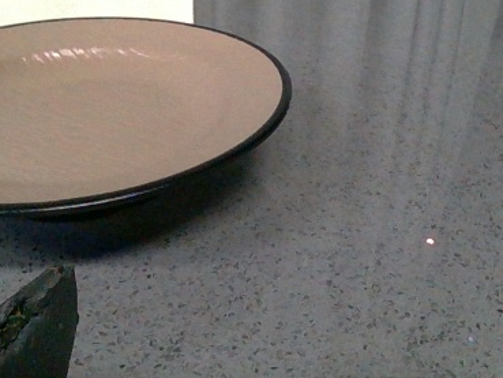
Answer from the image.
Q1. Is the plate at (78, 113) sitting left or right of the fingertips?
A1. left

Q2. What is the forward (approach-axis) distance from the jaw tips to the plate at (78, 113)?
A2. 20.8 centimeters

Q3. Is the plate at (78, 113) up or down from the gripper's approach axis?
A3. down

